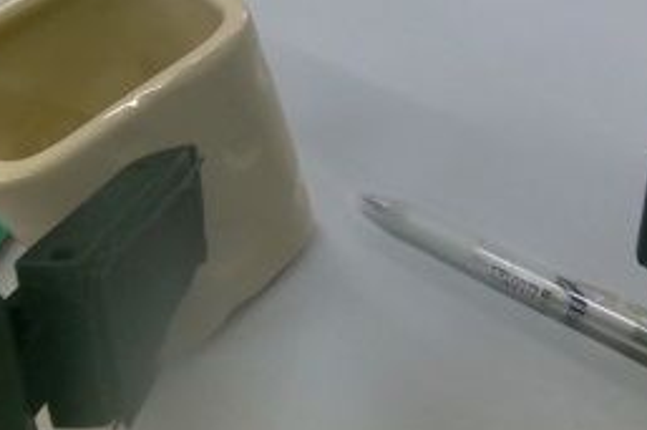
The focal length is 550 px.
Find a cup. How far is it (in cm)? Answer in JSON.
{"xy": [106, 71], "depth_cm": 19.9}
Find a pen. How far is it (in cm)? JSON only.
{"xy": [640, 333], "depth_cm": 18.5}
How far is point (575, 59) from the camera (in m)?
0.281
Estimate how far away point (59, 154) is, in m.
0.120
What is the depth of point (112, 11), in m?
0.188
